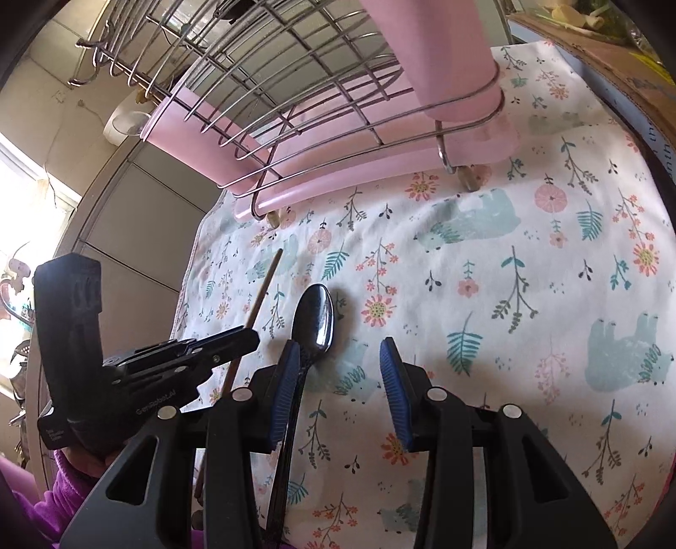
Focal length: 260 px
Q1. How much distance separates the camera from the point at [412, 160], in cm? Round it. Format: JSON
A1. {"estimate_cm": 14}

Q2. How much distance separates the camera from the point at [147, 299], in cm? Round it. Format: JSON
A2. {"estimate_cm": 71}

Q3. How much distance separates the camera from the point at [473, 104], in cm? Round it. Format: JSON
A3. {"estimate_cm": 10}

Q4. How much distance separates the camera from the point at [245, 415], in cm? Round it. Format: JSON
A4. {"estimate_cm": 7}

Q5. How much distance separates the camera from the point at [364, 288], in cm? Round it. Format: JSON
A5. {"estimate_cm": 17}

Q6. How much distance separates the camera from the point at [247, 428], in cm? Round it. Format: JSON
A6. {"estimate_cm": 6}

